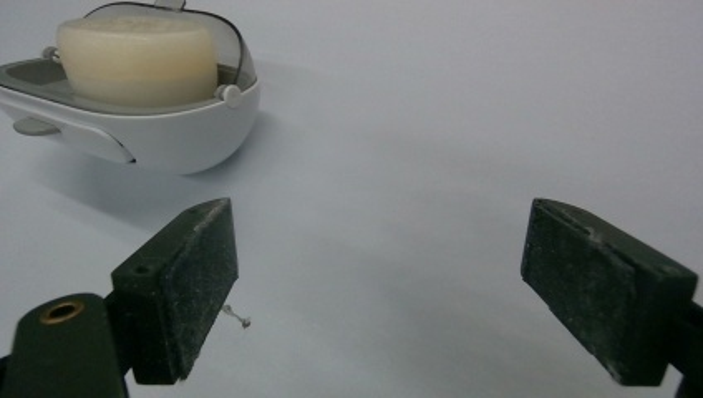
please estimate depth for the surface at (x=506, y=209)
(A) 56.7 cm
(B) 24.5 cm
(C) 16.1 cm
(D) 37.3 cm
(C)
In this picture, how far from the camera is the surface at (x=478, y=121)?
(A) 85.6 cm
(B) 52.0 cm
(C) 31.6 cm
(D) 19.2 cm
(D)
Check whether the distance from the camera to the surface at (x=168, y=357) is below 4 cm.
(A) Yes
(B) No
(B)
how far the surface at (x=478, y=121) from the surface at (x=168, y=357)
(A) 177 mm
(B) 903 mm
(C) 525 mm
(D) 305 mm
(A)
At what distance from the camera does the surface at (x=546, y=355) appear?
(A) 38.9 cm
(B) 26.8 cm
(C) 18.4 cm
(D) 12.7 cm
(D)
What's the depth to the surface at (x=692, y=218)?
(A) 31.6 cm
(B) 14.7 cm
(B)
